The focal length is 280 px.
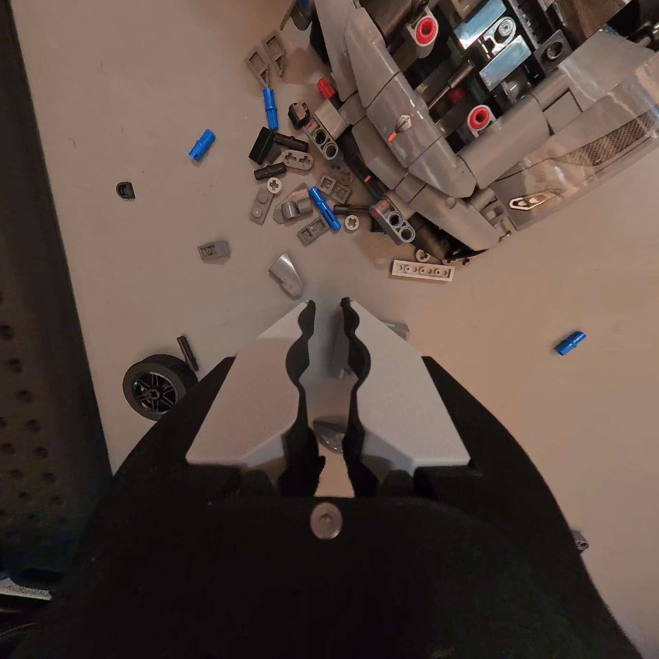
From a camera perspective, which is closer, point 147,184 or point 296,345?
point 296,345

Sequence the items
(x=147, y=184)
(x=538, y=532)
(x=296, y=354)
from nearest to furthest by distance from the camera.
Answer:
(x=538, y=532), (x=296, y=354), (x=147, y=184)

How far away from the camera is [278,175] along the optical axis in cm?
14.4

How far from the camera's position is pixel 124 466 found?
0.201ft

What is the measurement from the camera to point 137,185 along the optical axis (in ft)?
0.49

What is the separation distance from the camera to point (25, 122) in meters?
0.14

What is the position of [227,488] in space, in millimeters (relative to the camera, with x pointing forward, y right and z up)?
(58, -22, -34)

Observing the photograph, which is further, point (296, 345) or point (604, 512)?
point (604, 512)

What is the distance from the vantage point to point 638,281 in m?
0.15

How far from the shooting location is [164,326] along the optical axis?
0.573 ft

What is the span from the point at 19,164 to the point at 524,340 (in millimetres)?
288

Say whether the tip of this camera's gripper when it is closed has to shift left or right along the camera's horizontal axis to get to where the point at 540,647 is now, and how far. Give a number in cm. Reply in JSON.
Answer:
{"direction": "right", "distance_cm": 2.8}

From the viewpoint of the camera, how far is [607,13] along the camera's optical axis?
0.281 feet

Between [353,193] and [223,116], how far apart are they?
74 millimetres

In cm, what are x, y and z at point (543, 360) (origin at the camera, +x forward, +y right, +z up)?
(16.2, 12.6, -1.8)

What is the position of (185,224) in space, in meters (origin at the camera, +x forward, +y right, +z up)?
(0.155, -0.081, 0.059)

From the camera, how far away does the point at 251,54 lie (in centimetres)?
12.7

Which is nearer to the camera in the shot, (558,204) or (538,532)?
(538,532)

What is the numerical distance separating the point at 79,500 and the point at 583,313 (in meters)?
0.35

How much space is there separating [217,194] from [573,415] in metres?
0.25

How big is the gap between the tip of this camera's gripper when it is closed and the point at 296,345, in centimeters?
5.8

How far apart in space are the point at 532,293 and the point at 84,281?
0.26m

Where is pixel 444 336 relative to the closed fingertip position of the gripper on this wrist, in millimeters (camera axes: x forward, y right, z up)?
(10, 68, -19)

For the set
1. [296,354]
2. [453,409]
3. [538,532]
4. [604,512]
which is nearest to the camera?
[538,532]

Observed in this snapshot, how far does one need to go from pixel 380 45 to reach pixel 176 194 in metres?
0.12

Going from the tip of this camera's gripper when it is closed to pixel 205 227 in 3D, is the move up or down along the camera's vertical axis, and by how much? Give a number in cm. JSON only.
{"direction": "up", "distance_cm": 4.2}

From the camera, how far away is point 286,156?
0.456ft
